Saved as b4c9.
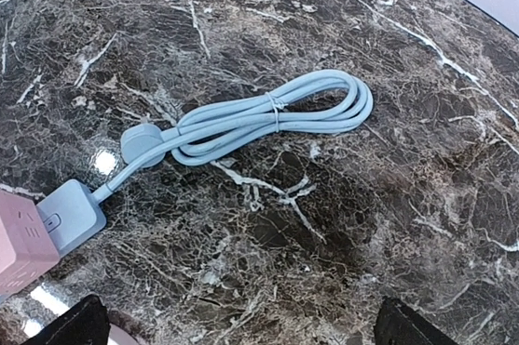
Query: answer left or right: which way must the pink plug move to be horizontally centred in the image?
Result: Right
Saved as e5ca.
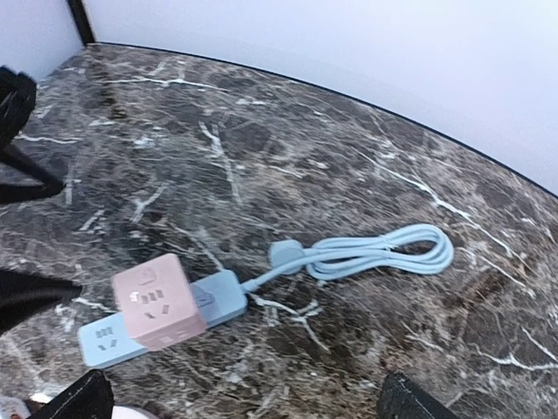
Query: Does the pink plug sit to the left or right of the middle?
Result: Left
